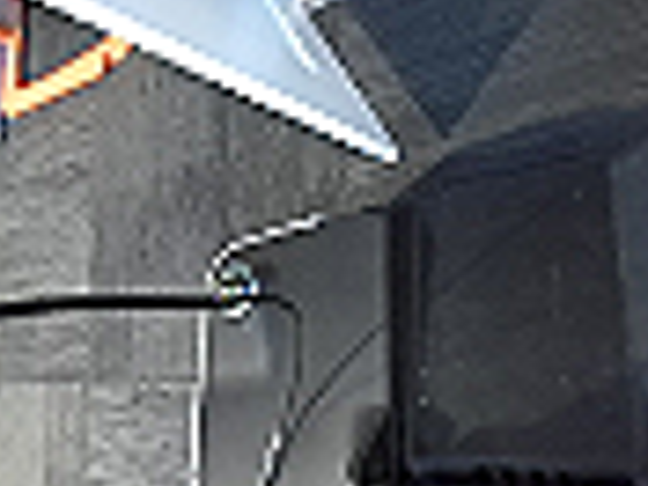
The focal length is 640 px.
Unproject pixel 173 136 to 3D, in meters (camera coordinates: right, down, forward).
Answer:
(-0.282, -0.199, 1.185)

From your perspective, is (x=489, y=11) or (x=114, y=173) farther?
(x=114, y=173)

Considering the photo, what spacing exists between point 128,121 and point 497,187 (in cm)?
88.4

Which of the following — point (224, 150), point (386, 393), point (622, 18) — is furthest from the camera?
point (224, 150)

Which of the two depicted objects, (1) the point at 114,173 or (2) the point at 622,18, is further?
(1) the point at 114,173

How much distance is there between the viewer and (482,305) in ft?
1.840

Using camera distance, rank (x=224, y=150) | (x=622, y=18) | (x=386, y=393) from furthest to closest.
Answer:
(x=224, y=150) → (x=622, y=18) → (x=386, y=393)

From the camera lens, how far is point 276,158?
1035mm

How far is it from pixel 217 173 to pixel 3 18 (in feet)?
2.900

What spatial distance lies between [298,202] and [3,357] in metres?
0.855

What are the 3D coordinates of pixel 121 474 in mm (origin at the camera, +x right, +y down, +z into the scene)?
(-364, 417, 1137)

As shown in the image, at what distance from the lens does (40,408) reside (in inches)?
51.30

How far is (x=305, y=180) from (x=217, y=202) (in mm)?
185

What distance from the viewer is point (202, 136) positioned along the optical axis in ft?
3.741

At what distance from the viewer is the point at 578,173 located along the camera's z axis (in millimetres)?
556

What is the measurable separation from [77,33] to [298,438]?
1.162 metres

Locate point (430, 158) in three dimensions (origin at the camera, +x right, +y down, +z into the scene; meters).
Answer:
(0.145, -0.116, 0.888)

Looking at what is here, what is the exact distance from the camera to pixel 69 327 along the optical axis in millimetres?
1290

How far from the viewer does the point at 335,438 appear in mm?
570

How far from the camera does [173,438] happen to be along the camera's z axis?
1080 millimetres

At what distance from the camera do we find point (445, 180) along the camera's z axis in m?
0.864

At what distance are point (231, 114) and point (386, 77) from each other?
297mm

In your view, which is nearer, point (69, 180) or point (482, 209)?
point (482, 209)
